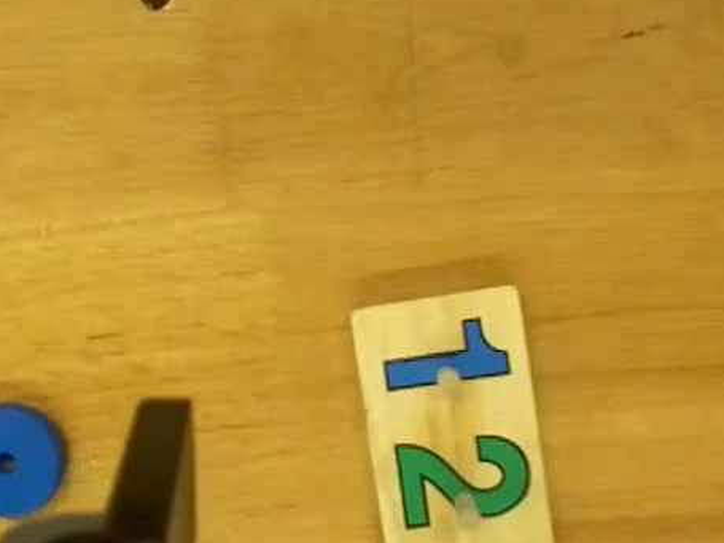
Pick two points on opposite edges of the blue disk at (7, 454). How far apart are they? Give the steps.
True span ≈ 3.9 cm
Endpoints: (7, 403), (7, 518)
Apparent span = 518 − 403 = 115 px
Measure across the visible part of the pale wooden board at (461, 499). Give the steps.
True span ≈ 5.5 cm
Endpoints: (377, 512), (546, 487)
Apparent span = √((546 − 377)² + (512 − 487)²) = 171 px
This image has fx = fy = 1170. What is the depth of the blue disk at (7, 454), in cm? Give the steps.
Distance from the camera = focal length × true span ÷ apparent span = 1170 × 3.9 ÷ 115 = 39.7 cm
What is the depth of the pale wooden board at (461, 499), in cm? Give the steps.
Distance from the camera = focal length × true span ÷ apparent span = 1170 × 5.5 ÷ 171 = 37.6 cm
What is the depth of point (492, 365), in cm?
37.4
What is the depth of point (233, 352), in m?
0.385
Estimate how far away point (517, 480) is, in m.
0.376
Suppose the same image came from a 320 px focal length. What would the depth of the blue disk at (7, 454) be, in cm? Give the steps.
Distance from the camera = focal length × true span ÷ apparent span = 320 × 3.9 ÷ 115 = 10.9 cm
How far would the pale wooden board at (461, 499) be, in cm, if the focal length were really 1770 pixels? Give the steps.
Distance from the camera = focal length × true span ÷ apparent span = 1770 × 5.5 ÷ 171 = 56.9 cm
